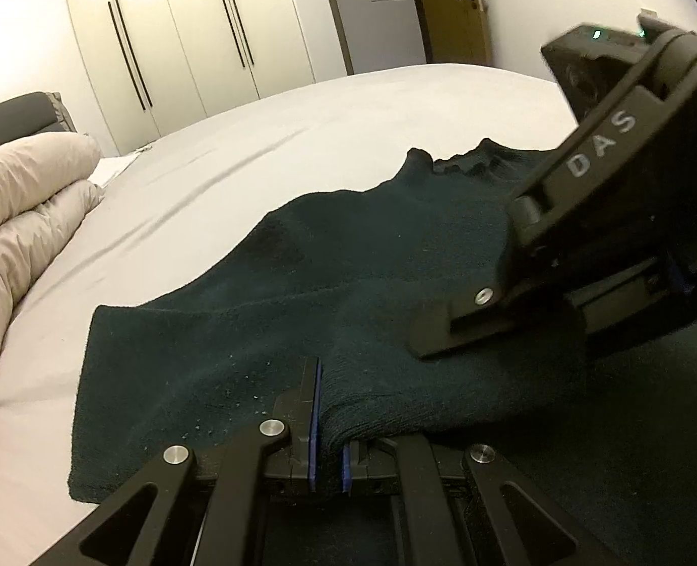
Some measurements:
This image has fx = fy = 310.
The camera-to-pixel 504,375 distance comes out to 0.100 m.
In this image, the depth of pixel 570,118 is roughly 0.414 m.
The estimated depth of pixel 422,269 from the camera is 0.210 m.
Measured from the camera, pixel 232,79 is 1.652 m away.
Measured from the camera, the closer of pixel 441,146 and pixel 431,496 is pixel 431,496.
